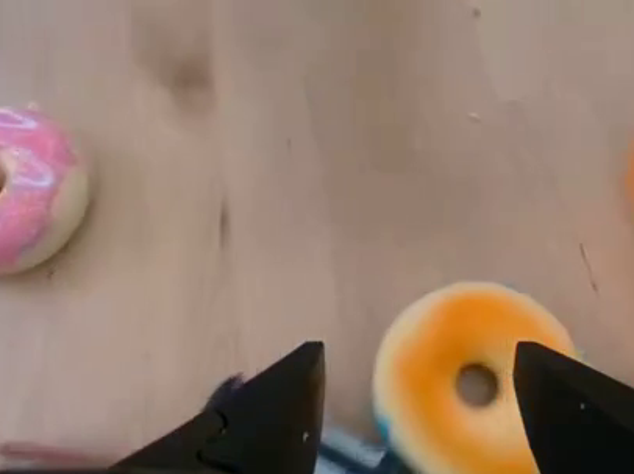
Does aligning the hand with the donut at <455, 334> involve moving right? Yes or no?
yes
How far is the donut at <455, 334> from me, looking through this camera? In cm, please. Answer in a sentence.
Along the camera's viewing axis, the donut at <455, 334> is 19.7cm out.
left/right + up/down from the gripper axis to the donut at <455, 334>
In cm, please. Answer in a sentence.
To center the donut at <455, 334> on the tool axis, the gripper moves 1.9cm right and 3.4cm down.
